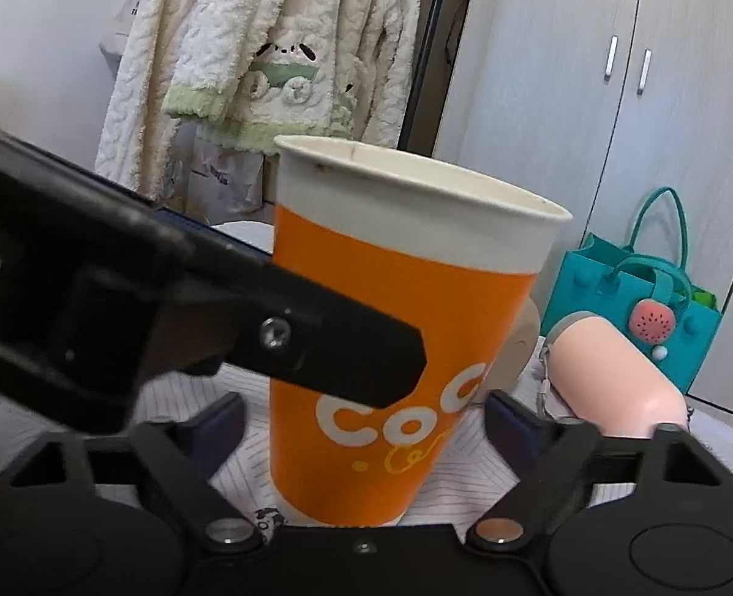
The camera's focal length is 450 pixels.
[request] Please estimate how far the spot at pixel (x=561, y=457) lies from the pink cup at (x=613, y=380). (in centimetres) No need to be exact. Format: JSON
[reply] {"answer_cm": 21}
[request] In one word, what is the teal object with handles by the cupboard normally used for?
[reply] Carrying
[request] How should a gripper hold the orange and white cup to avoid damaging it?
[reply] Squeeze it gently around the sides and keep it upright so it doesn't crush or spill.
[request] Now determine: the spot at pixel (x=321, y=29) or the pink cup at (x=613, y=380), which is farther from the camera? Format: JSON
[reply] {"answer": "spot at pixel (x=321, y=29)"}
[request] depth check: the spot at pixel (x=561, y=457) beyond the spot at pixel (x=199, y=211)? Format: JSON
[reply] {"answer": false}
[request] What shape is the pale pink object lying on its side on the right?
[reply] It is roughly a cylinder with rounded edges.
